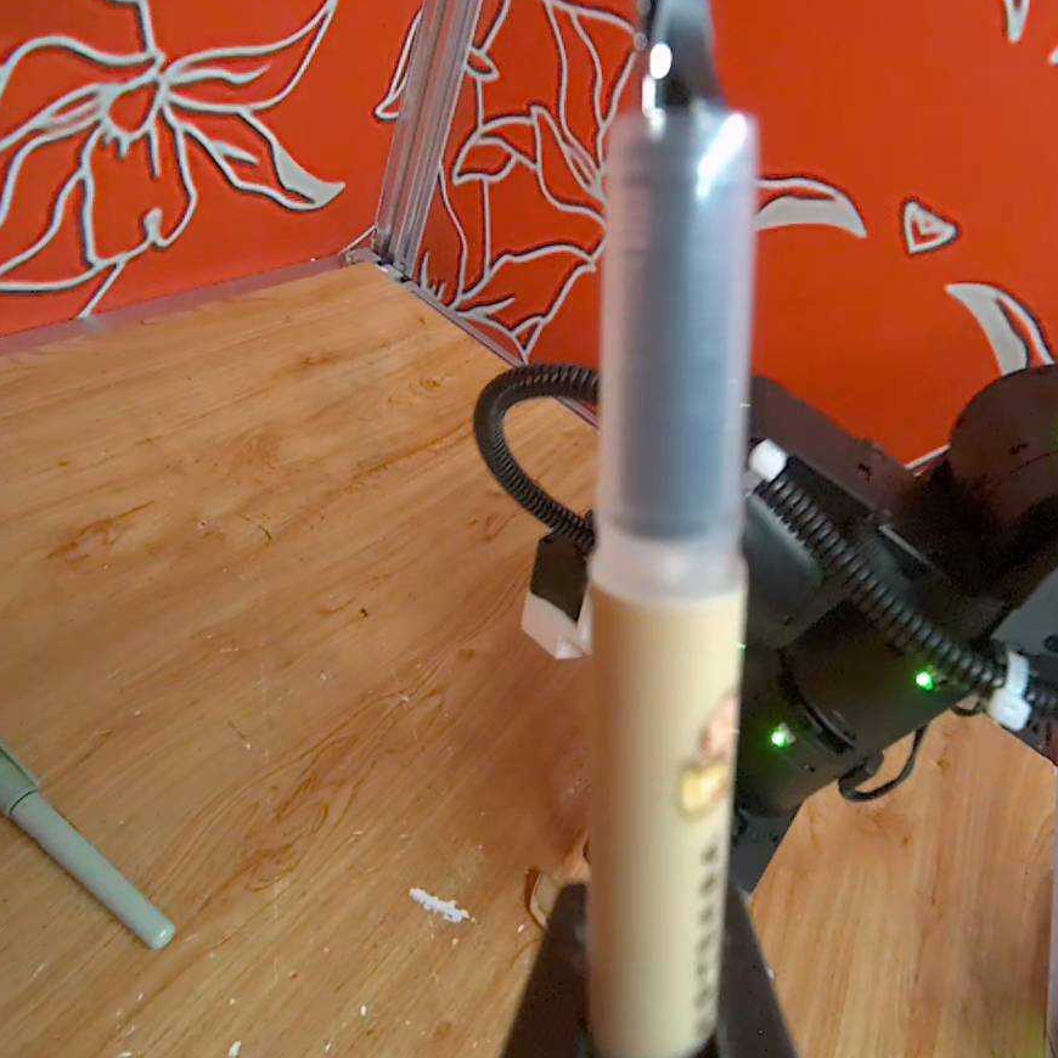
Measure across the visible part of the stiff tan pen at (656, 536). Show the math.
Physical span ≈ 1.0 cm
Endpoints: (597, 534), (739, 539)
Apparent span = sqrt((739 - 597)^2 + (539 - 534)^2) = 142 px
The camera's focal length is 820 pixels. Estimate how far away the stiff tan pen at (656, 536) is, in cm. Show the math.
Depth = focal length * physical span / apparent span = 820 * 1.0 / 142 = 5.8 cm
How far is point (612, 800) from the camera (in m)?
0.064
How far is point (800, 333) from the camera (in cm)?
68.6
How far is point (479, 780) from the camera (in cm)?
42.6
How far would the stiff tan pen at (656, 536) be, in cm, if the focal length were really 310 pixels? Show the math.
Depth = focal length * physical span / apparent span = 310 * 1.0 / 142 = 2.2 cm
